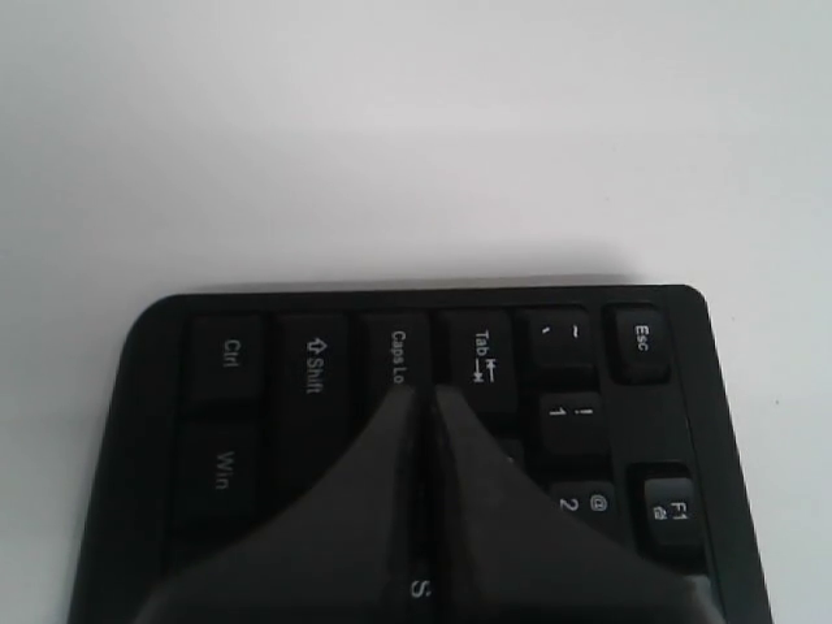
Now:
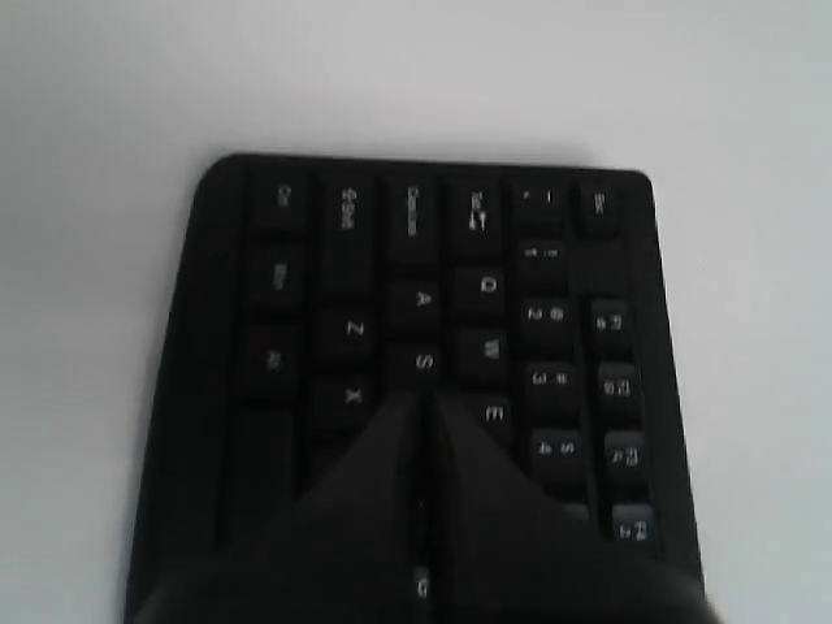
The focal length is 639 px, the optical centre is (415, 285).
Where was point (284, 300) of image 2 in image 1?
[228, 504]
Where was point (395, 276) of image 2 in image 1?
hidden
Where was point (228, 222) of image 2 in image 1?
[159, 393]
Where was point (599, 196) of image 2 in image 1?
[642, 329]
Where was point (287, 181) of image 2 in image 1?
[236, 335]
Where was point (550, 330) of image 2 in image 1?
[590, 519]
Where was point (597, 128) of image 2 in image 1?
[627, 226]
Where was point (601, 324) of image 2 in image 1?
[659, 513]
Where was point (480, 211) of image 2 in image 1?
[487, 358]
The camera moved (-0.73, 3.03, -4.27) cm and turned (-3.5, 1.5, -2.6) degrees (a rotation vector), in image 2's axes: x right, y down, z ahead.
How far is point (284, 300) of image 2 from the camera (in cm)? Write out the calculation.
In image 1: (228, 504)
Lens distortion: small
With the camera's turn undone = (228, 504) rotated by (3.5, -1.5, 2.6) degrees = (205, 454)
Shift in y = 454 − 300 = 154 px
Pixels from centre = 454 − 285 = 169 px
Depth = (focal length × move down − pixels from centre × move ahead) / shift = (639 × 3.03 − 169 × (-4.27)) / 154 = (1936.17 − (-721.63)) / 154 = 2657.8 / 154 = 17.3 cm
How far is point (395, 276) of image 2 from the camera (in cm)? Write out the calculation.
In image 1: hidden, so can't triangulate
Estimated depth ≈ 18.2 cm
